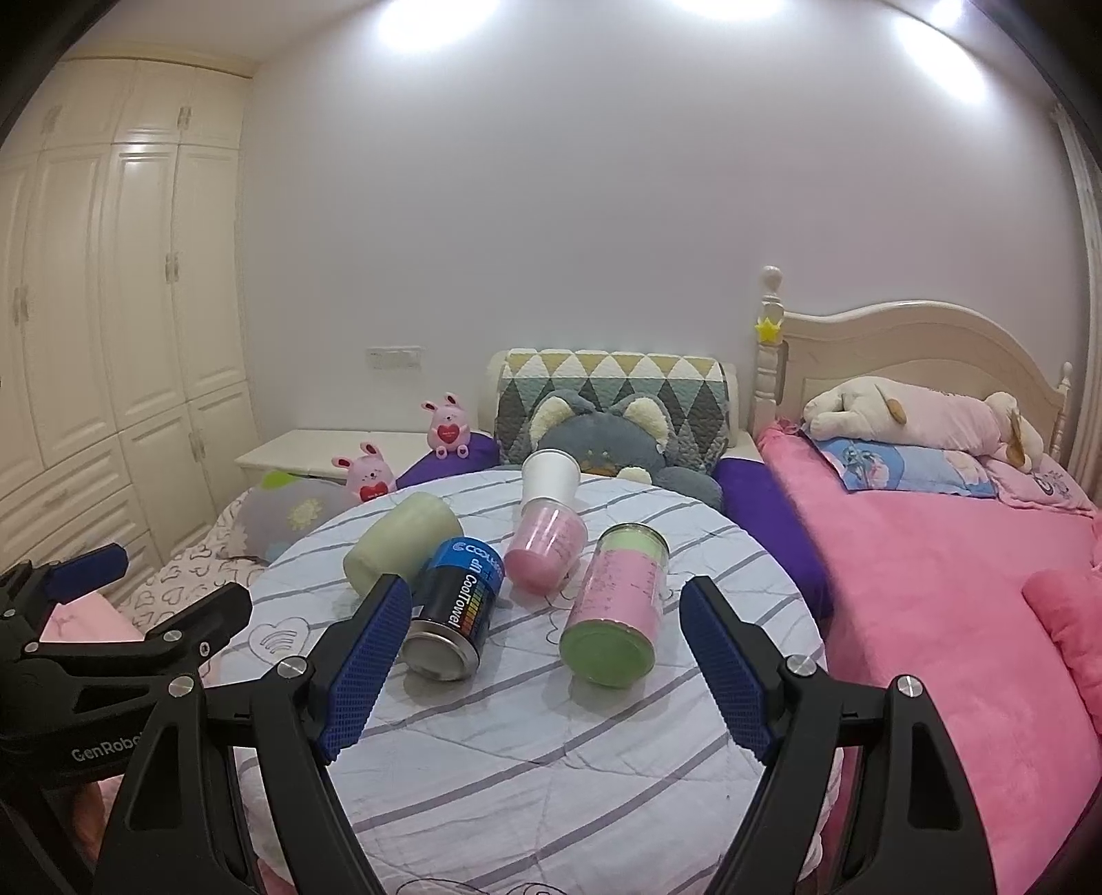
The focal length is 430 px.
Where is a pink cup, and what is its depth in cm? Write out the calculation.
Pixel: (549, 542)
Endpoints: (523, 589), (564, 506)
Apparent size = √((564 - 523)² + (589 - 506)²) = 93 px
Physical size ≈ 8.5 cm
Distance = focal length × physical size / apparent size = 430 × 8.5 / 93 = 39.3 cm
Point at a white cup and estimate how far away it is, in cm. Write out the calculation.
Pixel: (552, 474)
Endpoints: (523, 480), (579, 480)
Apparent size = 579 - 523 = 56 px
Physical size ≈ 6.6 cm
Distance = focal length × physical size / apparent size = 430 × 6.6 / 56 = 50.7 cm
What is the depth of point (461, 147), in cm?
108.6
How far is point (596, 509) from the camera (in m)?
0.52
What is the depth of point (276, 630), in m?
0.31
